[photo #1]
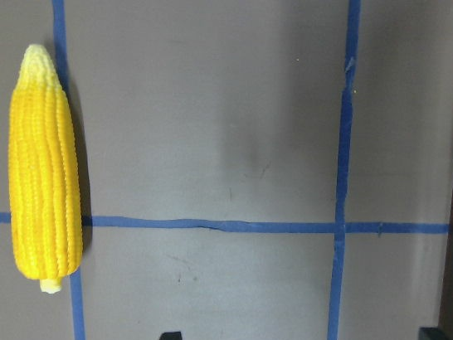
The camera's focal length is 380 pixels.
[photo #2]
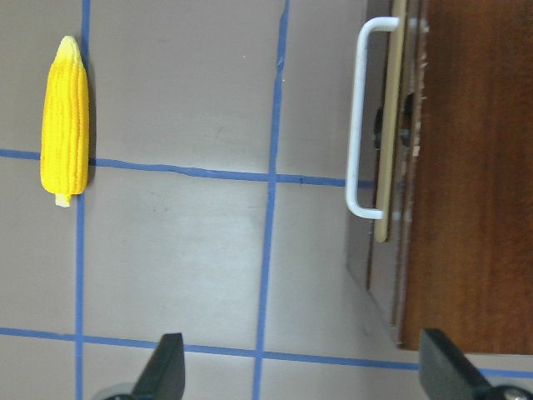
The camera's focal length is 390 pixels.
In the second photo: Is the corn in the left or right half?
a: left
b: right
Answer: a
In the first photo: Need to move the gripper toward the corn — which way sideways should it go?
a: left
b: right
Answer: a
